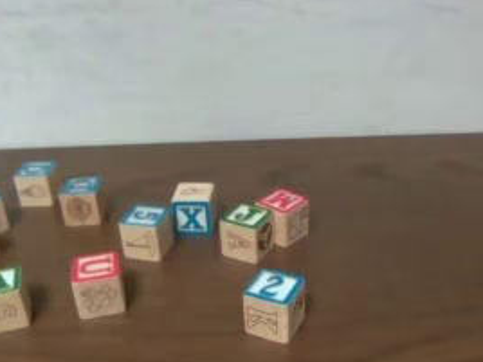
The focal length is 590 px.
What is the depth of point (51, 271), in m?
0.431
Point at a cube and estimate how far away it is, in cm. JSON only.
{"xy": [274, 294], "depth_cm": 34.4}
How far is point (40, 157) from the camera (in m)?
0.609
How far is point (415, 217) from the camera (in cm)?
47.3
